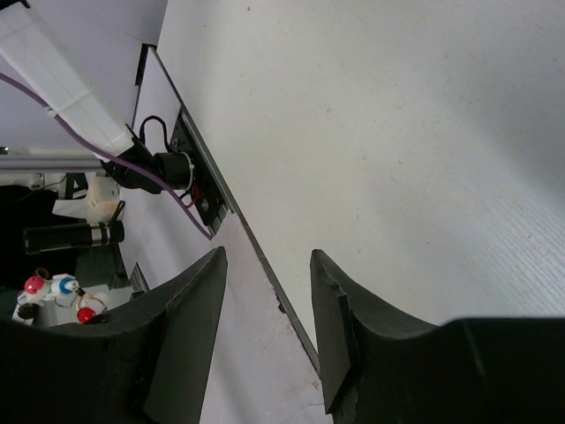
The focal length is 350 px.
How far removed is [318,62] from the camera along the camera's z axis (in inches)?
14.08

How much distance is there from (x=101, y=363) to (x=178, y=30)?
67.1 cm

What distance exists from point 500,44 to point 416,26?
69mm

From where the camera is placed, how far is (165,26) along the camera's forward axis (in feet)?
2.114

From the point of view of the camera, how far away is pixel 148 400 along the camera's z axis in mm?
67

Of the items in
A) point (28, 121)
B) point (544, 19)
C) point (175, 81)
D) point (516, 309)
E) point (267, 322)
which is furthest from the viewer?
point (28, 121)

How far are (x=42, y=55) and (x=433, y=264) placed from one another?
0.452 metres

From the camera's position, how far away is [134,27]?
2.213ft

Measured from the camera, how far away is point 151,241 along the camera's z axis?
84.3 cm

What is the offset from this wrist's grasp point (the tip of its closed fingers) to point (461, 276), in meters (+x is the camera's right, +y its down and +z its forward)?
(0.144, 0.029, 0.115)

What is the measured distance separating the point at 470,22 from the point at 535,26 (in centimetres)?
4.2

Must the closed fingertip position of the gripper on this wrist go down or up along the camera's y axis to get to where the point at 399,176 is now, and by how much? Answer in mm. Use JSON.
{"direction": "up", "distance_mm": 52}

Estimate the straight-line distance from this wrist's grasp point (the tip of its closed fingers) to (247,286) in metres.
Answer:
0.367

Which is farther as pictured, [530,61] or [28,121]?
[28,121]

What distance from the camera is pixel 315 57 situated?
359 mm

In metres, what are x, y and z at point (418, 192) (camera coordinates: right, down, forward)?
(0.112, -0.021, 0.286)

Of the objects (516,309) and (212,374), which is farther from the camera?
(212,374)

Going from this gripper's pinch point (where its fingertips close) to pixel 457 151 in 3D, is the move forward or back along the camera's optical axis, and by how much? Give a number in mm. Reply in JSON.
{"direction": "forward", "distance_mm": 108}

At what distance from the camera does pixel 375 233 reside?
0.323m

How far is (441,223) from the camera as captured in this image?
0.273 metres

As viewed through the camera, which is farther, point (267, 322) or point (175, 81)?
point (175, 81)

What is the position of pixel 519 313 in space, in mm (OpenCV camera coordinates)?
(164, 66, 237)

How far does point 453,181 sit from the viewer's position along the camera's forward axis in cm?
26.2

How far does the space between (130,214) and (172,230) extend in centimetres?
27.3

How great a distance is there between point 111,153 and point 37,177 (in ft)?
3.660

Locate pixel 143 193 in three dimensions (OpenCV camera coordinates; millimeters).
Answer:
(-341, -57, 843)

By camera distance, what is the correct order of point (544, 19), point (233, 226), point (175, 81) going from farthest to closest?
point (175, 81) → point (233, 226) → point (544, 19)
